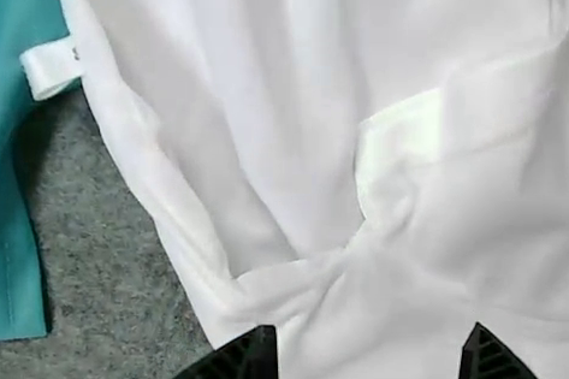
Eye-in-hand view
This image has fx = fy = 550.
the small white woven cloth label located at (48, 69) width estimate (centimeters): 1.6
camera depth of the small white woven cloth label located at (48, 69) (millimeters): 166
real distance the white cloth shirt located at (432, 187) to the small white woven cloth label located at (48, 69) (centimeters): 12.6
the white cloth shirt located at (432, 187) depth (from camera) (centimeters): 18.2
